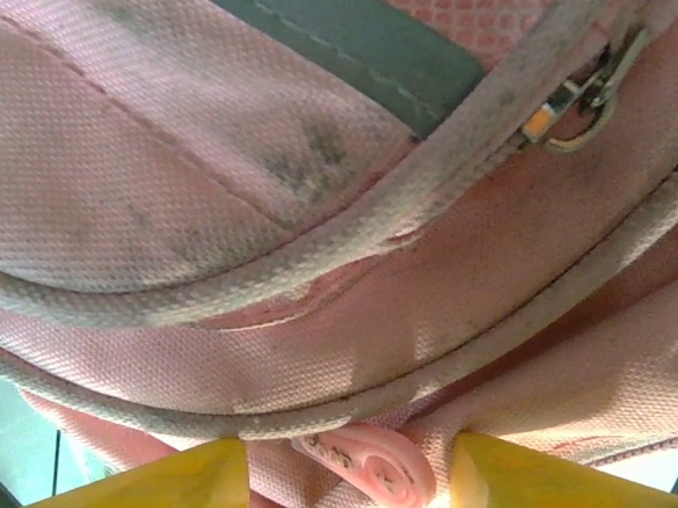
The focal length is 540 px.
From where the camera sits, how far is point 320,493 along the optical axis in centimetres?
10.5

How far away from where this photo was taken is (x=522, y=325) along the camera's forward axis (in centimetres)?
8.0

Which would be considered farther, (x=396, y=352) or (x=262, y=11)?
(x=396, y=352)

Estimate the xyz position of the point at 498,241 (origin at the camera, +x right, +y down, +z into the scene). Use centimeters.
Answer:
(2.4, -0.2, 8.0)

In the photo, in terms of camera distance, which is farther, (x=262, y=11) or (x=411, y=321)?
(x=411, y=321)

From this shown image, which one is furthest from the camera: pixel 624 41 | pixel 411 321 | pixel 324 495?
pixel 324 495

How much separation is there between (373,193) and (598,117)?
3.2cm

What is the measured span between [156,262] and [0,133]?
1.12 inches

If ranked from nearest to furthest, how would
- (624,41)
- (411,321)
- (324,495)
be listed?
1. (624,41)
2. (411,321)
3. (324,495)

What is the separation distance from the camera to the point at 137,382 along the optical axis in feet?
0.284

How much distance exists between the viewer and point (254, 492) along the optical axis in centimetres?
10.8

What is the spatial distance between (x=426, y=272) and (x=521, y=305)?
15 millimetres

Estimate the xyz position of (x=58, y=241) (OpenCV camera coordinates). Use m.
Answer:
(-0.037, -0.002, 0.070)

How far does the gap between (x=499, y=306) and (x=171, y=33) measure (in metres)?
0.059

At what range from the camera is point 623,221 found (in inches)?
2.94

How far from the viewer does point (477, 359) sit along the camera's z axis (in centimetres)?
8.2

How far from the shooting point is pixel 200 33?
6.5 cm

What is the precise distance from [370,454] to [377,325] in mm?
23

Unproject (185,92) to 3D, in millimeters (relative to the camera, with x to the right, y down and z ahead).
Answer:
(-19, -20, 67)

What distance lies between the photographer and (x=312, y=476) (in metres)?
0.103

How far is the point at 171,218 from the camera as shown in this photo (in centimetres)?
6.8
